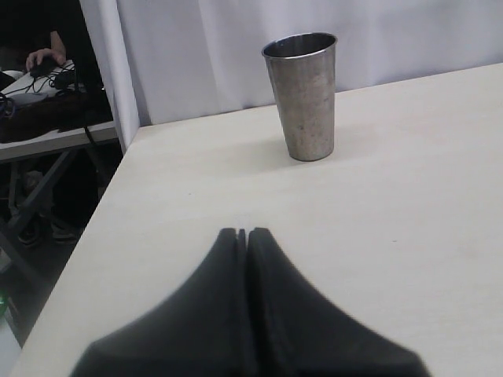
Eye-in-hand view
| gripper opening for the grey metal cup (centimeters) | 7.3 |
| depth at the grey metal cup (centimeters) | 42.8 |
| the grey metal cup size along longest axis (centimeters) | 16.1 |
